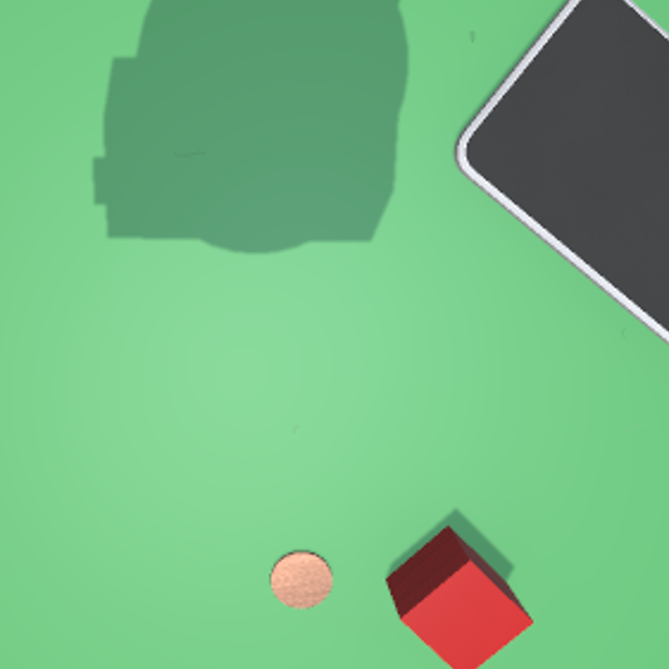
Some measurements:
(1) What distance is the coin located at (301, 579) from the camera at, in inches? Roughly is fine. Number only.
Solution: 11
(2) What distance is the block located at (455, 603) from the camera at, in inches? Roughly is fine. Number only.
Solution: 11
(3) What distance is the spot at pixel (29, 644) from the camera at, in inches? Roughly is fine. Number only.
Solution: 11
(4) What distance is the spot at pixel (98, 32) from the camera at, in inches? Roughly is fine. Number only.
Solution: 10
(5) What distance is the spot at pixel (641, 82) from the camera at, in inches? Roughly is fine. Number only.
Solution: 11
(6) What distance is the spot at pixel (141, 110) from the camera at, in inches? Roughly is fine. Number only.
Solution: 10
